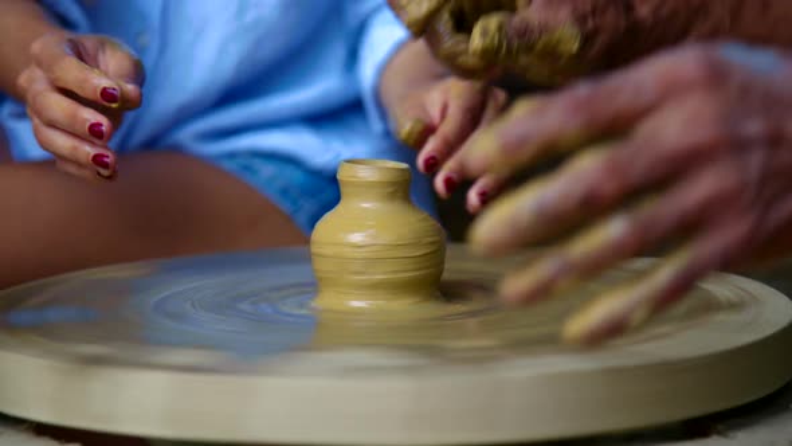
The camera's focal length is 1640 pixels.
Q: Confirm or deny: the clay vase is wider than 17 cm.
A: No.
